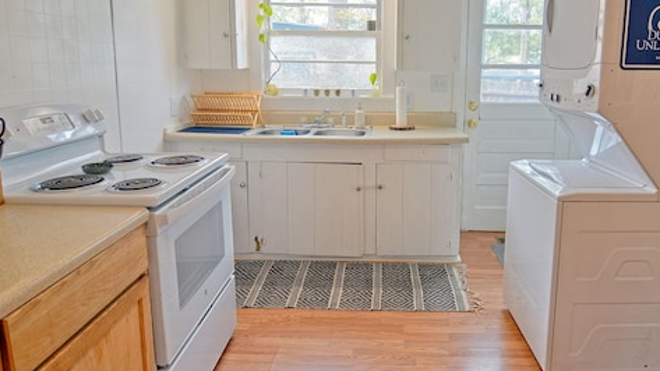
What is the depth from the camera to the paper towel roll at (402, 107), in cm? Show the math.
Opposite edges: (401, 85), (401, 128)
Physical size parallel to the image plane ≈ 30.2 cm
Size in the image = 128 - 85 = 43 px
Focal length ≈ 470 px
Distance = focal length * physical size / size in the image = 470 * 30.2 / 43 = 330.1 cm
